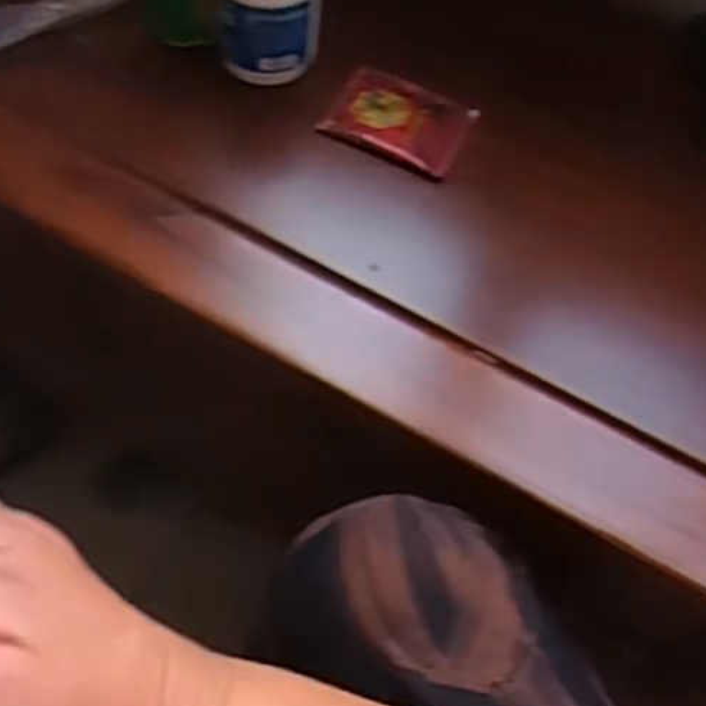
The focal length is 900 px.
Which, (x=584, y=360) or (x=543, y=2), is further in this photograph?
(x=584, y=360)

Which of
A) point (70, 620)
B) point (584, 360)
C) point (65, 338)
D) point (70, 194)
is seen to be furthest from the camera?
point (65, 338)

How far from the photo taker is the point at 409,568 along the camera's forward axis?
40.2 centimetres

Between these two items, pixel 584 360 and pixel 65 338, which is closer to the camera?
pixel 584 360

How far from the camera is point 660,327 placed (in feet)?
2.398

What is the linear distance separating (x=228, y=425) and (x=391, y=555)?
485 mm

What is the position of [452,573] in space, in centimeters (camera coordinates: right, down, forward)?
(4.4, 9.8, 40.3)

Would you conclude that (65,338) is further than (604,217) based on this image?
Yes

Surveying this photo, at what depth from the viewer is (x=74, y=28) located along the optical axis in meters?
0.621

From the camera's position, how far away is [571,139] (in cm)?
74.2

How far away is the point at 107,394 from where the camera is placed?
0.883 m

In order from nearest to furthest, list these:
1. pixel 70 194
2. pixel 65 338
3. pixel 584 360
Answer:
1. pixel 70 194
2. pixel 584 360
3. pixel 65 338

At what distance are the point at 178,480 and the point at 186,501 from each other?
2.3cm

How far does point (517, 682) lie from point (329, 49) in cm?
52.8

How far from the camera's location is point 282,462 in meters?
0.856

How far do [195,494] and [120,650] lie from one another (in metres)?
0.639

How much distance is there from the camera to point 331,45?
2.402 ft

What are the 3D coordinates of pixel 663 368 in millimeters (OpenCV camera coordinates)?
(250, 13, 732)

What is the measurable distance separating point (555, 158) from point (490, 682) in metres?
0.491

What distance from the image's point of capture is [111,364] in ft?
2.883

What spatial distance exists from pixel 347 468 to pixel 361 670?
0.442m

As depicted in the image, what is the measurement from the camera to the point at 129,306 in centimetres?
87.1

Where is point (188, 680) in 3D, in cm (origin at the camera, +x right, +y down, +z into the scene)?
(-4.7, 9.4, 25.9)
